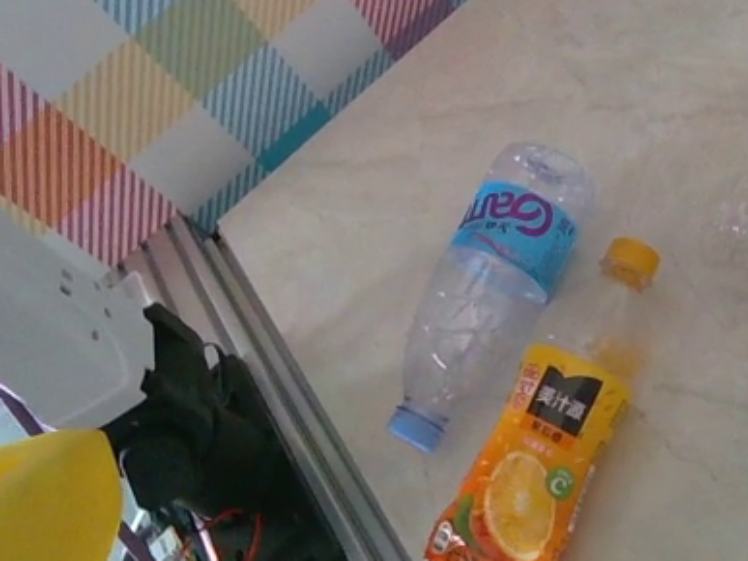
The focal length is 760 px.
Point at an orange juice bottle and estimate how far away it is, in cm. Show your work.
Pixel: (499, 538)
Endpoints: (511, 395), (606, 443)
Apparent size = √((606 - 511)² + (443 - 395)²) = 106 px
Actual size ≈ 5.3 cm
Depth = focal length × actual size / apparent size = 760 × 5.3 / 106 = 38.0 cm
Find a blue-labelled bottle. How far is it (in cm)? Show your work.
Pixel: (495, 281)
Endpoints: (408, 441), (563, 153)
Apparent size = √((563 - 408)² + (441 - 153)²) = 327 px
Actual size ≈ 20.4 cm
Depth = focal length × actual size / apparent size = 760 × 20.4 / 327 = 47.4 cm
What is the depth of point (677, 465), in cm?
39.5
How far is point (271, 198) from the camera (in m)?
0.696
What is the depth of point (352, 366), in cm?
53.3
